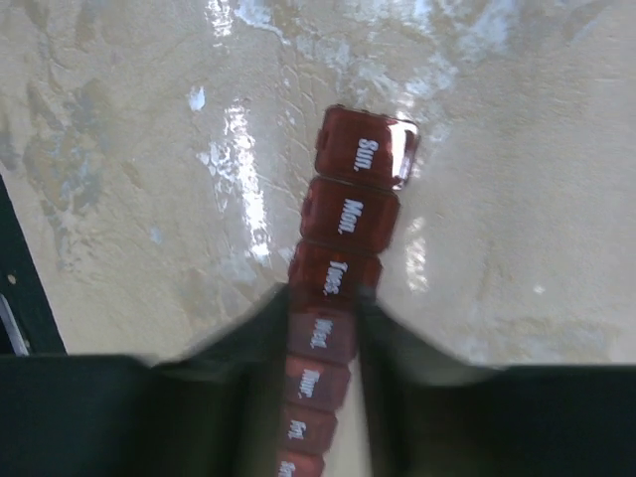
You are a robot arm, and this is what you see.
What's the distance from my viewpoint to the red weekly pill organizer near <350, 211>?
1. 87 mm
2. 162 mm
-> 2
